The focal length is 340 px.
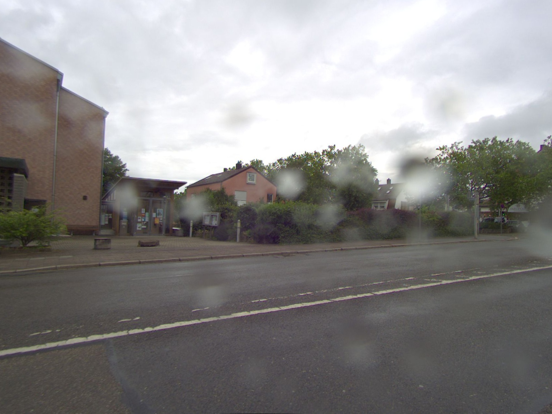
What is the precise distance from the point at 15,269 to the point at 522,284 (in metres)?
12.2

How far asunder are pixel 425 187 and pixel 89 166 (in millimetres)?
40102

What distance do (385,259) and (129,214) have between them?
20.4 m

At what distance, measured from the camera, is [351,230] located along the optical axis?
20.0 m

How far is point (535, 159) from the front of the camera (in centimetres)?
4333

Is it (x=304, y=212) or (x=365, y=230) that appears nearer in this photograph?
(x=304, y=212)

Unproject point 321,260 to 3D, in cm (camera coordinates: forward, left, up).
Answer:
(1032, -138, -156)

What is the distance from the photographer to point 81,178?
2320cm

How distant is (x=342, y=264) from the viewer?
9467mm

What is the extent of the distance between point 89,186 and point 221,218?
9.99 metres

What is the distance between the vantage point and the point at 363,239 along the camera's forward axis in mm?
18750

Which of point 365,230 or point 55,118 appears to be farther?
point 55,118

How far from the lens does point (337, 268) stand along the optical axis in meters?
8.64

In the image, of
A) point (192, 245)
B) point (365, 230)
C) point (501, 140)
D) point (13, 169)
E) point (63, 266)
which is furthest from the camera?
point (501, 140)

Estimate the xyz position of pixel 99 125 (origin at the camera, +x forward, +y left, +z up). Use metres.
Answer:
(23.86, 12.66, 5.61)

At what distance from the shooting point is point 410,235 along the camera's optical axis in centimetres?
2261

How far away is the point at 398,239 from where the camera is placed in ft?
61.9

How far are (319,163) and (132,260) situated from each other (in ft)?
175

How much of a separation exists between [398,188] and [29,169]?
60537mm

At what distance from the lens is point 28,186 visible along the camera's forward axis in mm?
19429

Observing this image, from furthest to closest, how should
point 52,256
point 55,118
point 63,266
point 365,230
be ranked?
point 55,118 > point 365,230 > point 52,256 > point 63,266

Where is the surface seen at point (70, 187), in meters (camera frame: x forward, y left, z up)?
(22.78, 14.09, 1.27)

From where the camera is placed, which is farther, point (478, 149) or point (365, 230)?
point (478, 149)
